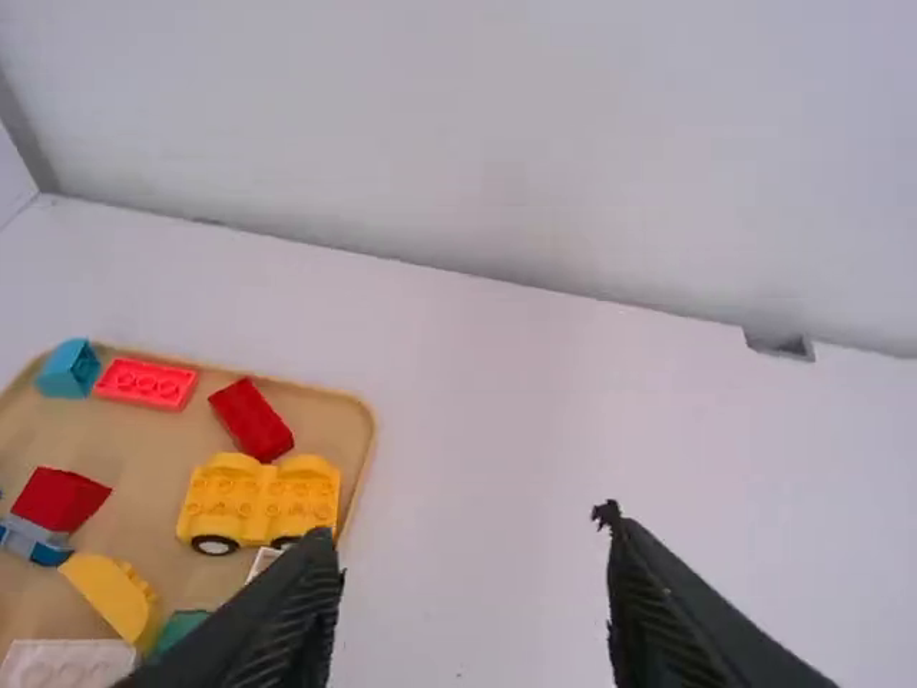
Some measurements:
Of the red studded block @ [260, 430] or the yellow curved block @ [109, 584], which would a left-moving sweep hit last?
The yellow curved block
Which direction of camera yaw, left or right, would take the yellow curved block @ [109, 584] farther from the middle of the image?
Right
Suppose the tray @ [138, 450] gets flicked horizontally so it leaves the picture as soon as possible. Does it go left or right?
Left
